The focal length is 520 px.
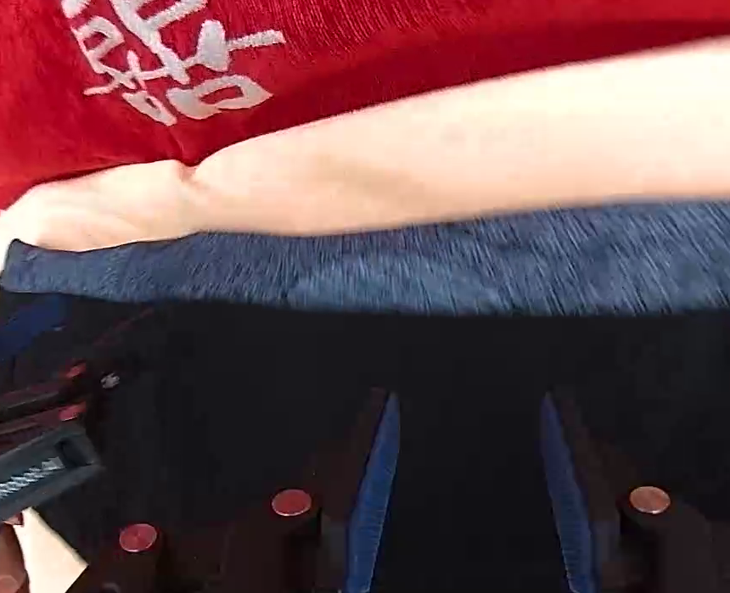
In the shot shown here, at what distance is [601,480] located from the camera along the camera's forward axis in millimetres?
80

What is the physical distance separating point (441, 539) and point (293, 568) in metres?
0.092

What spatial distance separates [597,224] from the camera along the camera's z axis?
0.158 meters

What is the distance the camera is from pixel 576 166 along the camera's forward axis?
17.5 cm

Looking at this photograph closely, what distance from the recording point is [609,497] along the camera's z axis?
0.076m

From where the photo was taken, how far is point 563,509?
0.086 metres

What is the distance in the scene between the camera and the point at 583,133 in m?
0.174

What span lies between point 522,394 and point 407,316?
50mm

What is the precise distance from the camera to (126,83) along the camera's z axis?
273 millimetres

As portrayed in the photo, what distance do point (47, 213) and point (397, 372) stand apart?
15.87 inches

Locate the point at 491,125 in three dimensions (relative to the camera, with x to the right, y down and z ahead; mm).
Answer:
(49, -69, 195)

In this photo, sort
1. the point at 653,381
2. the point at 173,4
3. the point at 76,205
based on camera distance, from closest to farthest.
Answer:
the point at 653,381 → the point at 173,4 → the point at 76,205

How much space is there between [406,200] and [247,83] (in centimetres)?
10.8

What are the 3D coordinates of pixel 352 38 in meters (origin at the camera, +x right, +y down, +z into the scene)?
(-0.009, -0.109, 0.203)

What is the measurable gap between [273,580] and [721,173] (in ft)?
0.580

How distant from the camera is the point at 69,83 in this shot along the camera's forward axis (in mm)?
289

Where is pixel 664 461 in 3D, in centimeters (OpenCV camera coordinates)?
(8.3, 4.9, 12.6)

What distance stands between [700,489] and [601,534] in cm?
7.7

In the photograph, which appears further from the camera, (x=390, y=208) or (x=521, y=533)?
(x=390, y=208)

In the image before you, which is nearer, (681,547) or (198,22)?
(681,547)

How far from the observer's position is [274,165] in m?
0.266

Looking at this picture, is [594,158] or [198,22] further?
[198,22]

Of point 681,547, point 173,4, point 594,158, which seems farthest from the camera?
point 173,4
